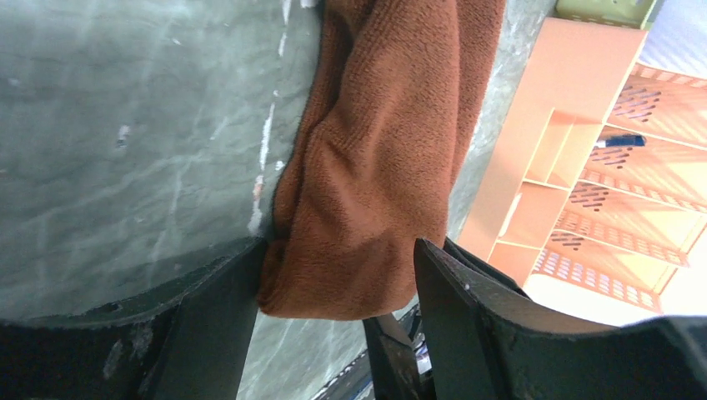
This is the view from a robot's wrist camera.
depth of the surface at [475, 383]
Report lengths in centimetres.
7.5 centimetres.
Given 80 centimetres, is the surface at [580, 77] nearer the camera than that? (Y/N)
Y.
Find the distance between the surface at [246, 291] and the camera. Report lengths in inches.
It's 4.8 inches away.
